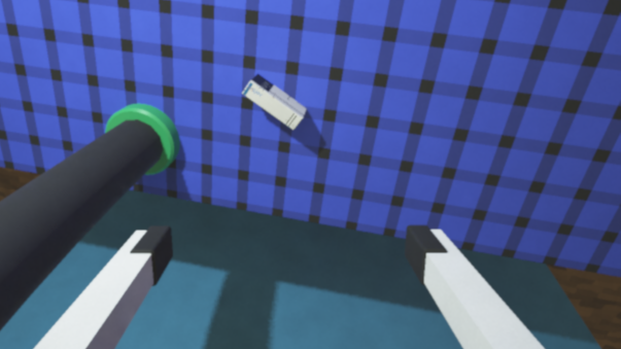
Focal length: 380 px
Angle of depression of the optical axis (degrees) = 61°
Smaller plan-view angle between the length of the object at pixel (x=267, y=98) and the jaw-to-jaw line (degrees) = 35°
